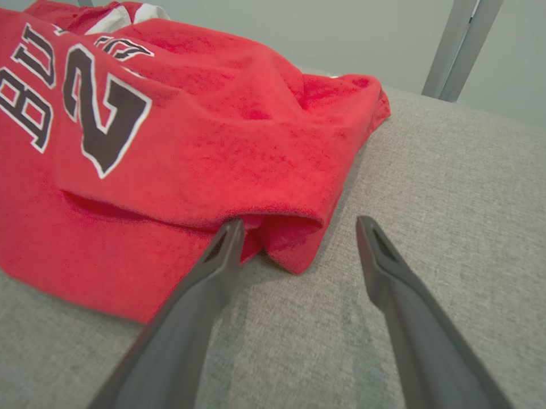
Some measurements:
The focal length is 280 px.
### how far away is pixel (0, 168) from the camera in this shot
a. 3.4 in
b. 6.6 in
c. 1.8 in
b. 6.6 in

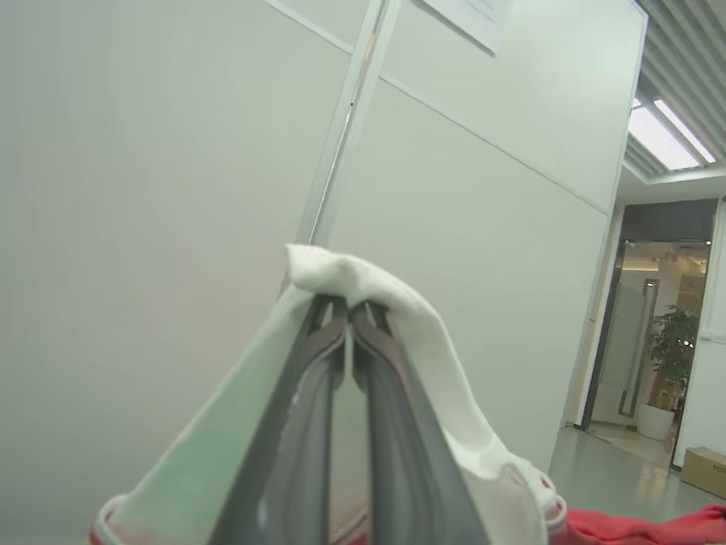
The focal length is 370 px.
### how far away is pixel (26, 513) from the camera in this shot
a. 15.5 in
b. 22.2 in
b. 22.2 in

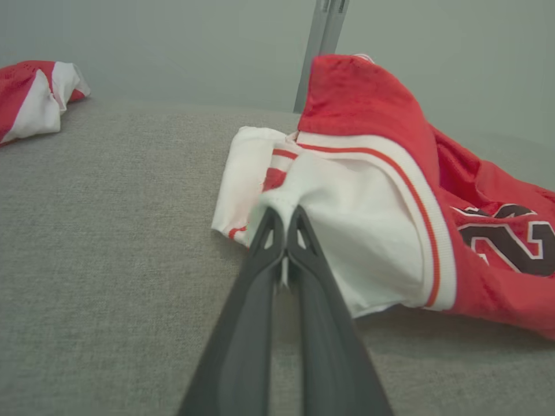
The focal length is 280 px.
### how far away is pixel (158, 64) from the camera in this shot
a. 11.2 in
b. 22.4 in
b. 22.4 in

